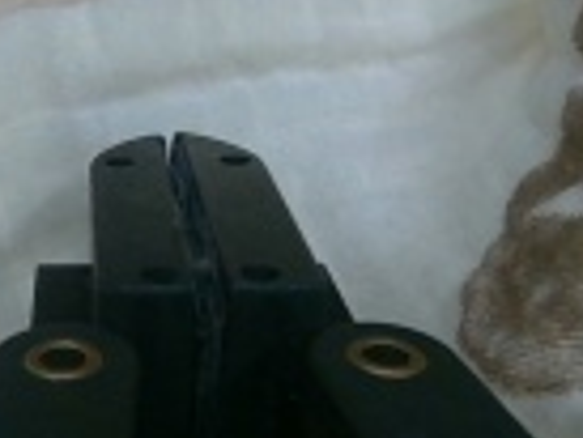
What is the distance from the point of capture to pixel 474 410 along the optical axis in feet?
0.241

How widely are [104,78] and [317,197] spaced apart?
32mm

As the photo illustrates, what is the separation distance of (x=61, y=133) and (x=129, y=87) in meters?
0.011

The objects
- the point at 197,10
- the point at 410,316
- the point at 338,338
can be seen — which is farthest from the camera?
the point at 197,10

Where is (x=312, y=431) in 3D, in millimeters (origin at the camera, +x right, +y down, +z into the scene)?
(1, 17, 77)

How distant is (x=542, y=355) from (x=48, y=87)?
0.067 metres

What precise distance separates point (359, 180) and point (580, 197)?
25 mm

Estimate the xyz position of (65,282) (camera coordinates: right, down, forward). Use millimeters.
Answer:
(-22, 6, 88)

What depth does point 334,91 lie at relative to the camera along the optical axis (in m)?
0.126

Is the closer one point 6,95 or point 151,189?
point 151,189

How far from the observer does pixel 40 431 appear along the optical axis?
0.213 ft

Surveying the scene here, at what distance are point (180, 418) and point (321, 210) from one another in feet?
0.119

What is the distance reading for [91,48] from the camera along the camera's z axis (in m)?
0.121

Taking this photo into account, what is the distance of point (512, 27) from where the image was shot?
13.0 cm

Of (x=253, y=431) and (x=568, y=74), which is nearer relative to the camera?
(x=253, y=431)

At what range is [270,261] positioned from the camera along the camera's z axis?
0.282 ft

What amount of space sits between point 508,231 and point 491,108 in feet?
0.059

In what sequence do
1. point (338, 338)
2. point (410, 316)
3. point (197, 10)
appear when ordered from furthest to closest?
point (197, 10)
point (410, 316)
point (338, 338)

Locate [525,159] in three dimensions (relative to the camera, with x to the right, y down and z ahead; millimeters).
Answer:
(25, -7, 110)

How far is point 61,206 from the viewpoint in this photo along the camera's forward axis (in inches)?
4.35

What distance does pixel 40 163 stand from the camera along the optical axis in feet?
0.377

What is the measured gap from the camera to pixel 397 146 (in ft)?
0.413

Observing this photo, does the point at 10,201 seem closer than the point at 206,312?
No
